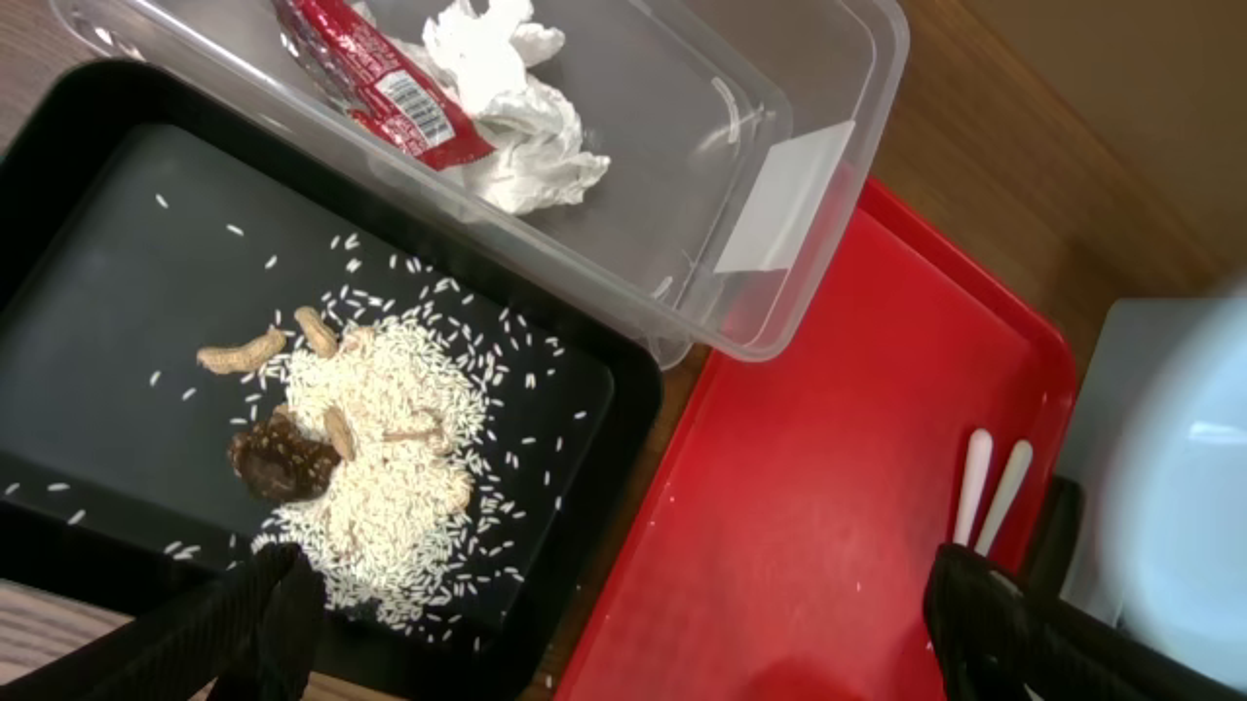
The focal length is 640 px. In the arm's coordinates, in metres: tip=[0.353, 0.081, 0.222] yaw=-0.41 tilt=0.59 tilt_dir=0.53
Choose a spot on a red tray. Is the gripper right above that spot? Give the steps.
Red tray: pixel (760, 604)
Where the gripper would land: (447, 425)
Error right in the picture ≈ 0.188 m
Error up in the picture ≈ -0.114 m
Picture right, in the arm's axes = (cos(yaw), sin(yaw)) = (cos(-0.41), sin(-0.41)) = (0.917, -0.399)
Picture up, in the arm's axes = (-sin(yaw), cos(yaw)) = (0.399, 0.917)
Move = error right × picture right + error up × picture up = 0.188 × (0.917, -0.399) + (-0.114) × (0.399, 0.917) = (0.127, -0.180) m
Goal = tip + move = (0.353, 0.081) + (0.127, -0.180) = (0.480, -0.099) m
Distance to move = √(0.127² + (-0.180)²) = 0.220 m
Lined up (within 0.02 m)? 0.220 ≥ 0.02, so no
